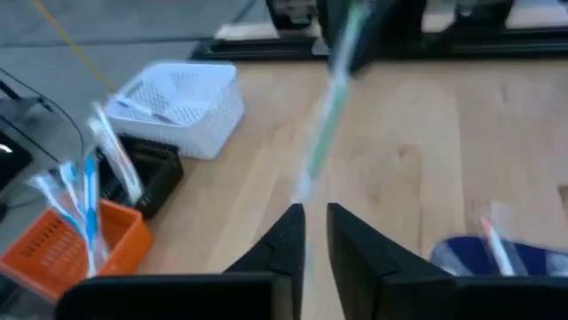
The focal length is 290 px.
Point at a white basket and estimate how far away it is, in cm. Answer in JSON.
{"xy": [186, 92], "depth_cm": 55.6}
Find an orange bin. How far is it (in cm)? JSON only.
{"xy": [44, 259], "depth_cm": 37.9}
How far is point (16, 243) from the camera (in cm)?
35.3
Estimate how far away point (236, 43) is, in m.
0.667
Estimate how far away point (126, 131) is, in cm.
44.8
